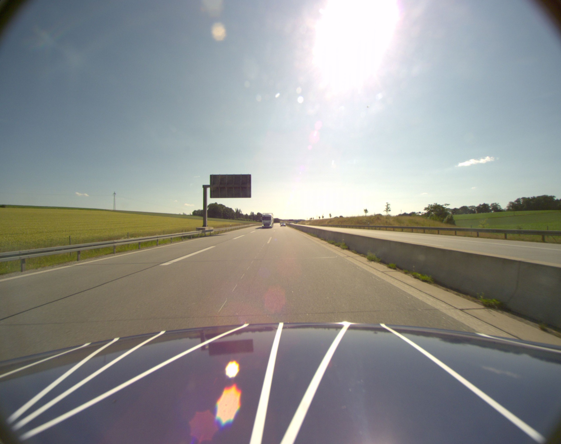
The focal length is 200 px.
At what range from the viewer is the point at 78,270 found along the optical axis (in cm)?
783

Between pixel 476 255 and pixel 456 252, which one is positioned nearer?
pixel 476 255

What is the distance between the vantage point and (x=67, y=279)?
21.2 ft

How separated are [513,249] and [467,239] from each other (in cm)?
504

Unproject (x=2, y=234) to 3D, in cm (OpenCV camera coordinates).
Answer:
(-3501, 127, 2468)

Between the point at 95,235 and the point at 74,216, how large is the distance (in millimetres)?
69970

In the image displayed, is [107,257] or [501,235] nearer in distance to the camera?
[107,257]

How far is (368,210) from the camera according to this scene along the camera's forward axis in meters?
70.9

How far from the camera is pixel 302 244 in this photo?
13.8 meters

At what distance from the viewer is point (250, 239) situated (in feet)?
64.2

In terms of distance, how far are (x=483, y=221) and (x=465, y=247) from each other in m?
61.8

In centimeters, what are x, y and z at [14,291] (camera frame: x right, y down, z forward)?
(-728, 183, 538)

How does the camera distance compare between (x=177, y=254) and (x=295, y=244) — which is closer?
(x=177, y=254)

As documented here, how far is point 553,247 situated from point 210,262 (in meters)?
18.4

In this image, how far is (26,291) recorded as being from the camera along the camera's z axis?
17.6 ft

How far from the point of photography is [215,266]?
7690mm

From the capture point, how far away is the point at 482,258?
8.71 meters

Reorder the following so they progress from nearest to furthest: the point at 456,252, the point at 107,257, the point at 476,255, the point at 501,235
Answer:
the point at 476,255, the point at 456,252, the point at 107,257, the point at 501,235

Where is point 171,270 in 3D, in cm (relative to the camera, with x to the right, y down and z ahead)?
(-405, 170, 722)

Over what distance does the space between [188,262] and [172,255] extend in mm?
2527

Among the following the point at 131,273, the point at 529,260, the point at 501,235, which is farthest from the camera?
the point at 501,235

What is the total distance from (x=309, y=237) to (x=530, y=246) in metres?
14.5

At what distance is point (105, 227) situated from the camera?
141 feet
